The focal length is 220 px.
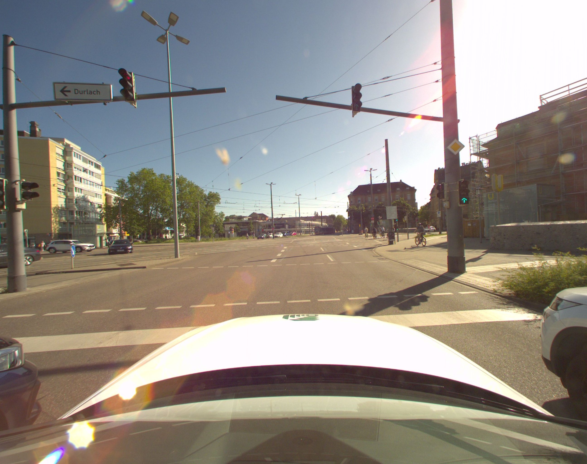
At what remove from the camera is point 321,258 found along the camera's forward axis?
1272 centimetres

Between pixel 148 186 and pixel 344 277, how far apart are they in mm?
59728

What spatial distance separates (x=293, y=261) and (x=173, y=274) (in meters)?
5.64

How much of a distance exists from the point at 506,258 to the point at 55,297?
15.4 meters

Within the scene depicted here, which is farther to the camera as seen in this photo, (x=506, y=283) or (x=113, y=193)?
(x=113, y=193)

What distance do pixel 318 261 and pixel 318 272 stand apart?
3.26 m

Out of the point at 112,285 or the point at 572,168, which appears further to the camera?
the point at 572,168

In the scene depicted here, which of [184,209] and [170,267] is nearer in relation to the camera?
[170,267]

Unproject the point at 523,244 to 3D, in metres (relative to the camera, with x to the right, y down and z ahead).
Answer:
(11.93, 0.73, 11.60)

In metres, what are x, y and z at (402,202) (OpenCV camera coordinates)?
(36.19, -9.47, 75.43)

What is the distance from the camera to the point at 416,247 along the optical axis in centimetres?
1640

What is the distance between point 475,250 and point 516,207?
9421 millimetres

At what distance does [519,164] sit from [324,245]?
905 inches

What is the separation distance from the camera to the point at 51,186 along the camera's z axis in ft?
151

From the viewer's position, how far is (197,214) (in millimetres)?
65266

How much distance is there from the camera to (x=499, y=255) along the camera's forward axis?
33.1 ft

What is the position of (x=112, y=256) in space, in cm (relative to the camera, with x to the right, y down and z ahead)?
(-1638, 223, 1946)

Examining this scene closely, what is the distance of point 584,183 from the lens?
19758 millimetres

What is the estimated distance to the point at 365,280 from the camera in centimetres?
689

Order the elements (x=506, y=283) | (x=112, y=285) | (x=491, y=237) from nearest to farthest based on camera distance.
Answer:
1. (x=506, y=283)
2. (x=112, y=285)
3. (x=491, y=237)

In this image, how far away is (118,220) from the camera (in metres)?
50.9

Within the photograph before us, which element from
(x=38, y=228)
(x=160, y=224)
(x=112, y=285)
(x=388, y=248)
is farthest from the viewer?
(x=160, y=224)

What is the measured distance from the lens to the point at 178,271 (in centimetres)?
929
